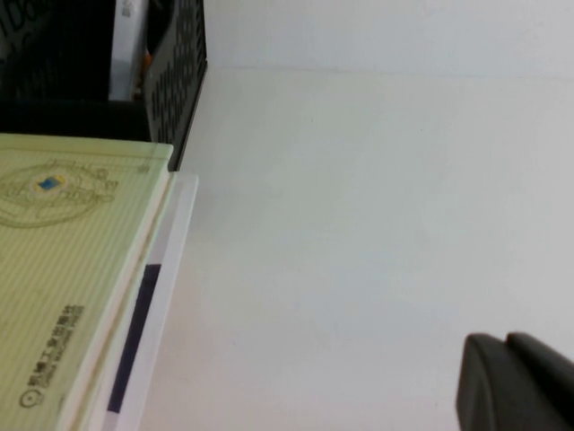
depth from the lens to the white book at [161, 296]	10.5in
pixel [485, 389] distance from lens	3.9in
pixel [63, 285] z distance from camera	8.5in
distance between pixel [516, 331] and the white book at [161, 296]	7.9in
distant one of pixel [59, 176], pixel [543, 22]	pixel [543, 22]
